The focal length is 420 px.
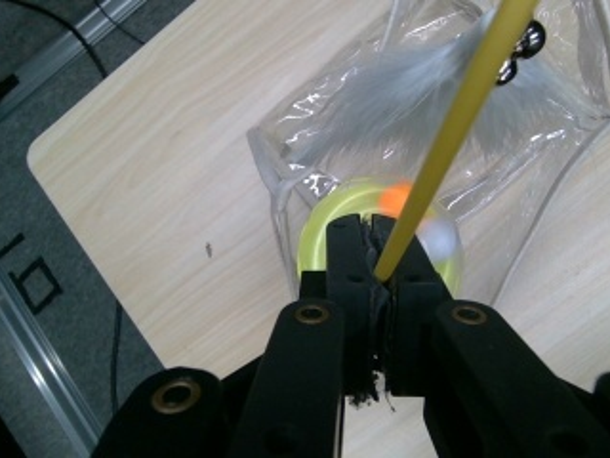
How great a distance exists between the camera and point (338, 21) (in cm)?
41.4

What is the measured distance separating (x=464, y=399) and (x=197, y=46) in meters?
0.457

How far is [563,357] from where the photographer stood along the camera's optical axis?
14.42 inches

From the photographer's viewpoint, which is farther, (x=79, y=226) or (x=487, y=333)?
(x=79, y=226)

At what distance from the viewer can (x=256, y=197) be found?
423 millimetres

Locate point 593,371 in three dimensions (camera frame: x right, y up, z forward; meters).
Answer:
(0.265, -0.131, 0.361)

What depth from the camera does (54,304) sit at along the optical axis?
117.2 centimetres

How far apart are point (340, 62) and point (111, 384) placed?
3.546 feet

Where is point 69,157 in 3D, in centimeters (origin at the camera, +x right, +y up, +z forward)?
(-25.4, 7.8, 46.2)

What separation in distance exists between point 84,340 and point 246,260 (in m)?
0.945

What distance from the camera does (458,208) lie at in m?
0.386

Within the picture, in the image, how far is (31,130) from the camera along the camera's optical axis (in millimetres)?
1209

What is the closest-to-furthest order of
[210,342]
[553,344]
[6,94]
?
[553,344], [210,342], [6,94]

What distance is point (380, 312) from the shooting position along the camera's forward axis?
9.0cm

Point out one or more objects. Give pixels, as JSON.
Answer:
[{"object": "clear pouch", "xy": [538, 191]}, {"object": "yellow toy wand", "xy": [460, 124]}]

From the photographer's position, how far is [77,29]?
47.15 inches

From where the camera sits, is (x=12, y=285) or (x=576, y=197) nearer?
(x=576, y=197)

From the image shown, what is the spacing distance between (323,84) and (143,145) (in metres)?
0.199
